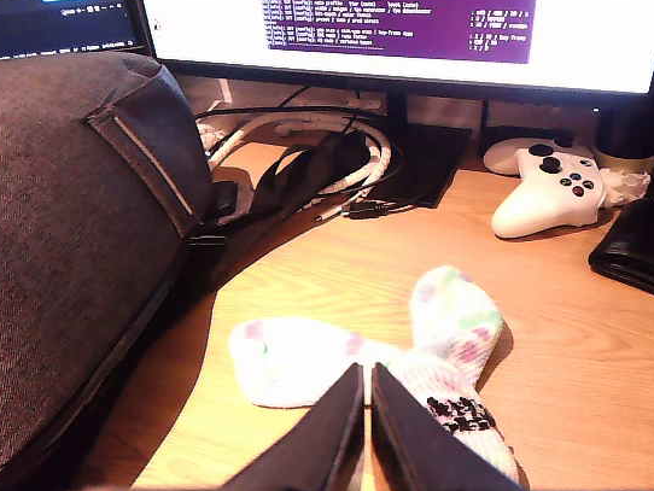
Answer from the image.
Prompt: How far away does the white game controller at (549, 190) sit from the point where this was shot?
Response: 0.499m from the camera.

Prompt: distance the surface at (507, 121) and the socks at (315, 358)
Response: Roughly 0.416m in a straight line.

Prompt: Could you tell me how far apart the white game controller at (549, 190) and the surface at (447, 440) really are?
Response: That's roughly 0.458m.

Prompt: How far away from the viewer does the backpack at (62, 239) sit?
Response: About 0.359m from the camera.

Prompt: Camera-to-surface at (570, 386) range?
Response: It's 0.377m away.

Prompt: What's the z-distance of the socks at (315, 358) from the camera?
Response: I'd say 0.394m.

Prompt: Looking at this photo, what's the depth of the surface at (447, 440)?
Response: I'd estimate 0.090m.

